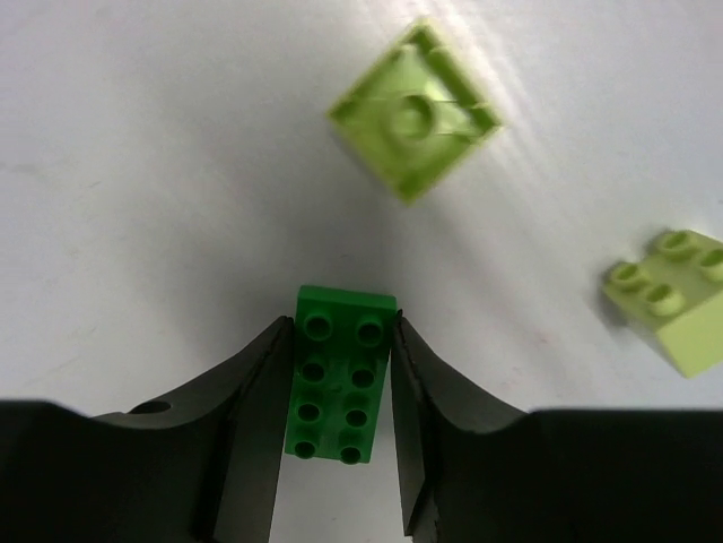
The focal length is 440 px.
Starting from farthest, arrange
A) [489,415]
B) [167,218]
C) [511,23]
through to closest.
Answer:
[167,218]
[511,23]
[489,415]

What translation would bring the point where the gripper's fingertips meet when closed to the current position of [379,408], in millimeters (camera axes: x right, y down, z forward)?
(12, 28, 0)

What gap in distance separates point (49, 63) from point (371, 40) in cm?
9.2

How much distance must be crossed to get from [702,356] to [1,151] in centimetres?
21.3

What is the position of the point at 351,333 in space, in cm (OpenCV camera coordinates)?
(-0.3, 1.7, 13.9)

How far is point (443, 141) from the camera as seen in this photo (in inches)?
4.37

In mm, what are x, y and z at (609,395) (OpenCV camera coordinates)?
(91, 43, 161)

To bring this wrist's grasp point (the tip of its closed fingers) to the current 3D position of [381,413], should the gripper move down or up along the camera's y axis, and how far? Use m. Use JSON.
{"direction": "down", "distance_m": 0.034}

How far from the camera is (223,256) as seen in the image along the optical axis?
0.145m

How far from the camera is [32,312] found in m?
0.154

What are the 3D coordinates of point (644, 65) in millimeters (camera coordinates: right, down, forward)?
(78, -59, 121)

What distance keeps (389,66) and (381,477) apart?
5.89 inches

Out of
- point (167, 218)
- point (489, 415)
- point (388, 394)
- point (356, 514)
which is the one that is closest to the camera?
point (489, 415)

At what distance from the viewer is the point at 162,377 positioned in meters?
0.163

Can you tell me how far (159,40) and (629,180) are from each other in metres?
0.142

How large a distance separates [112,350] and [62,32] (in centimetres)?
10.2

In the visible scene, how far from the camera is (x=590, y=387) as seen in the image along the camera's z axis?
0.160 meters

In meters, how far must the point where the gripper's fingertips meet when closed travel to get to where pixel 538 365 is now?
0.071

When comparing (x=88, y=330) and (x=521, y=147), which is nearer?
(x=521, y=147)

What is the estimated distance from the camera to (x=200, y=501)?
6.4 cm

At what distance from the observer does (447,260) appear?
14.3 cm

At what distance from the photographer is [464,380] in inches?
3.65

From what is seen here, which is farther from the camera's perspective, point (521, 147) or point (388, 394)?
point (388, 394)

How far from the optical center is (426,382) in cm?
9.0

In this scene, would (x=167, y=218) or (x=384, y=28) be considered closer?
(x=384, y=28)

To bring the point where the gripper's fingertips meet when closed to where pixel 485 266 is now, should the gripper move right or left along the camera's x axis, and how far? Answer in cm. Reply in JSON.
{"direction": "right", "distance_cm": 4.6}

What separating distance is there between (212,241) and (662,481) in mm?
135
